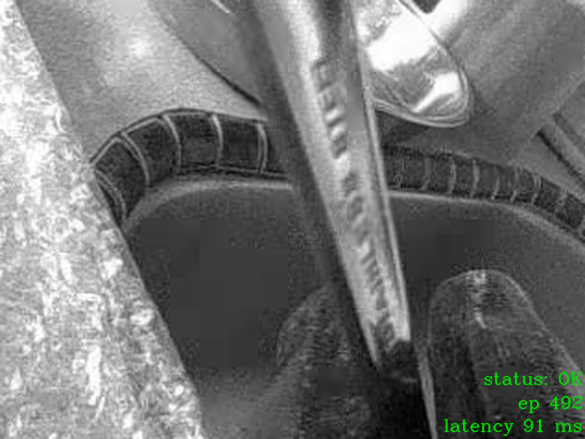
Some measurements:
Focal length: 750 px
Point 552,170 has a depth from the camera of 405 mm.
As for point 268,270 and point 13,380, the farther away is point 268,270.
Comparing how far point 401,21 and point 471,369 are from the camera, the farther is point 401,21.
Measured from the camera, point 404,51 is 348 mm away.
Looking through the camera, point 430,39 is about 347 mm away.
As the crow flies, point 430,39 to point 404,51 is 13 mm.
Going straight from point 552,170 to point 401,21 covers 125 mm.
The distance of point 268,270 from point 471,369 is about 227 mm.
